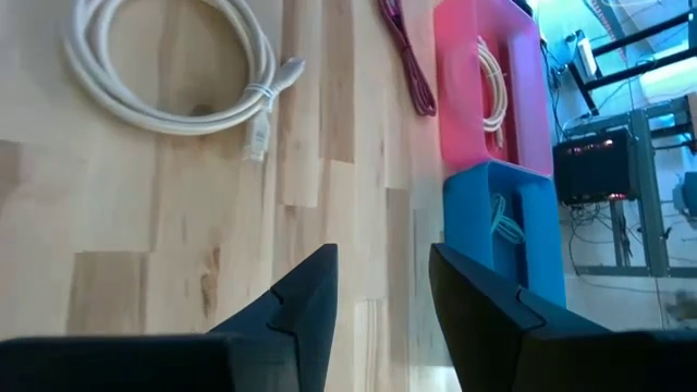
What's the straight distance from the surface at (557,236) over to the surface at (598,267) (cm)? 281.1 cm.
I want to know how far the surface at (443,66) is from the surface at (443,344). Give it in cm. 35.6 cm.
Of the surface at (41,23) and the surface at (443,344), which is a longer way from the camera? The surface at (443,344).
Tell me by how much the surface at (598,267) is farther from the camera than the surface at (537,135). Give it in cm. 220.4 cm.
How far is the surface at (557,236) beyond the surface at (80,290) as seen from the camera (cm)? 28.9 cm.
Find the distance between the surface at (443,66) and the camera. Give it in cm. 47.5 cm.
